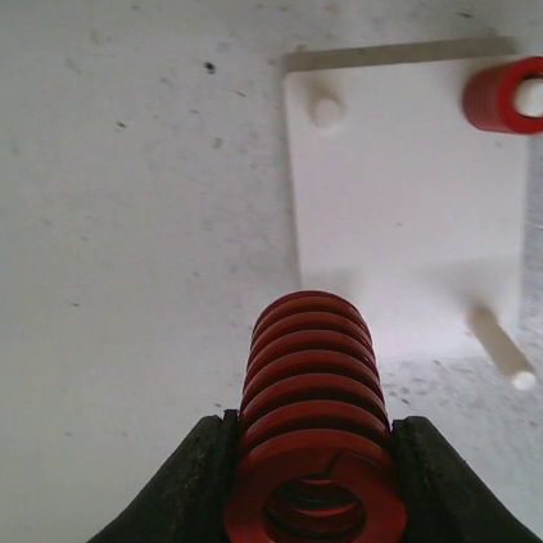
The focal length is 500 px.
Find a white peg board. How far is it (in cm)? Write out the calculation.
Pixel: (410, 198)
Edge pixels: (401, 64), (423, 356)
Span in pixels = √((423 − 401)² + (356 − 64)²) = 293 px
Actual span ≈ 15.5 cm
Depth = focal length × actual span / span in pixels = 500 × 15.5 / 293 = 26.5 cm
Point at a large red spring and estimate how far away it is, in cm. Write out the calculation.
Pixel: (313, 503)
Edge pixels: (241, 431), (389, 431)
Span in pixels = 389 − 241 = 148 px
Actual span ≈ 2.6 cm
Depth = focal length × actual span / span in pixels = 500 × 2.6 / 148 = 8.8 cm
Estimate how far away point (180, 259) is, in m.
0.285
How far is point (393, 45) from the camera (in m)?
0.248
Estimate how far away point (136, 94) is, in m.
0.258
